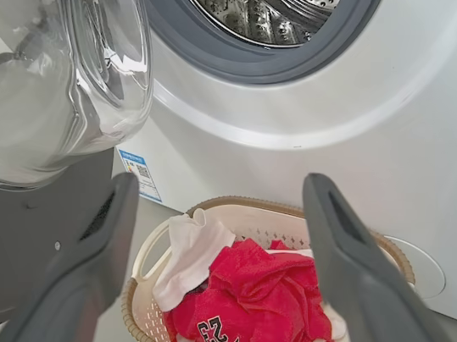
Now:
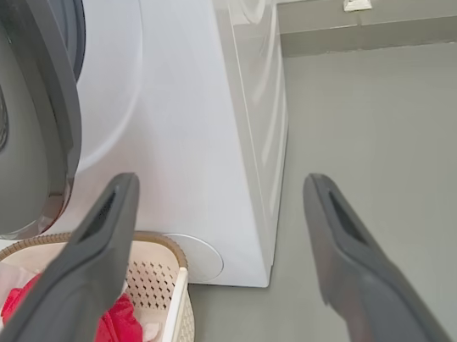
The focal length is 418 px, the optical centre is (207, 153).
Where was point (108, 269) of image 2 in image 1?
on the gripper
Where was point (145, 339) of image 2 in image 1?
[332, 336]
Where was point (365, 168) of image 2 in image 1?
out of view
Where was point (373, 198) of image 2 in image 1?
out of view
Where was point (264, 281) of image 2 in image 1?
out of view
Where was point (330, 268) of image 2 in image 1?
on the gripper
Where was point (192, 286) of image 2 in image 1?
hidden
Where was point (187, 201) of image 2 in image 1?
[433, 209]
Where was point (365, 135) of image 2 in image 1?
out of view
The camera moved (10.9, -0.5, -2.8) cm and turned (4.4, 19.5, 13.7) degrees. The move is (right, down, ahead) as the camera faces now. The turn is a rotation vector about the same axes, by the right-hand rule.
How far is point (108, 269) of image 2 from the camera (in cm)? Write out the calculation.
In image 1: it moves with the camera, so can't triangulate
Depth ≈ 8.5 cm
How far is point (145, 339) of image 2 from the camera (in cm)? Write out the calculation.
In image 1: (332, 336)
Lens distortion: small
Without the rotation = (332, 336) rotated by (-4.4, -19.5, -13.7) degrees = (231, 346)
Disparity in x = 231 − 145 = 86 px
Pixels from centre = 231 − 207 = 24 px
Depth = (focal length × move right − pixels from centre × move ahead) ÷ disparity = (418 × 10.9 − 24 × (-2.8)) ÷ 86 = (4556.2 − (-67.2)) ÷ 86 = 4623.4 ÷ 86 = 53.8 cm
